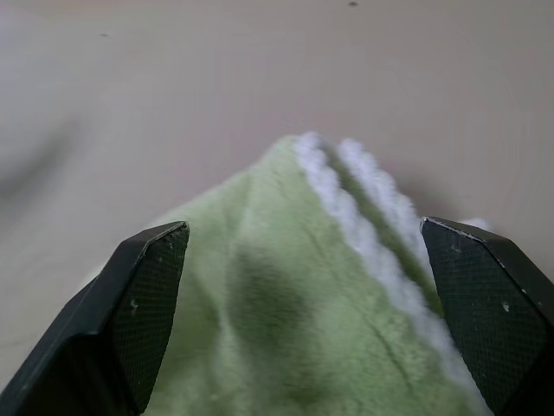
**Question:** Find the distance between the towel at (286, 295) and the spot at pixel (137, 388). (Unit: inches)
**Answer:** 1.7 in

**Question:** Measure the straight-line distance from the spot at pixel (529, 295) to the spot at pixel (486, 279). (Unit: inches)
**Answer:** 0.4 in

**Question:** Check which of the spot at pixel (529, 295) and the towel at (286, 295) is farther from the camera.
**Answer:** the towel at (286, 295)

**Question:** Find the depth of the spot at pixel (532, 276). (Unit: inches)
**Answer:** 2.5 in

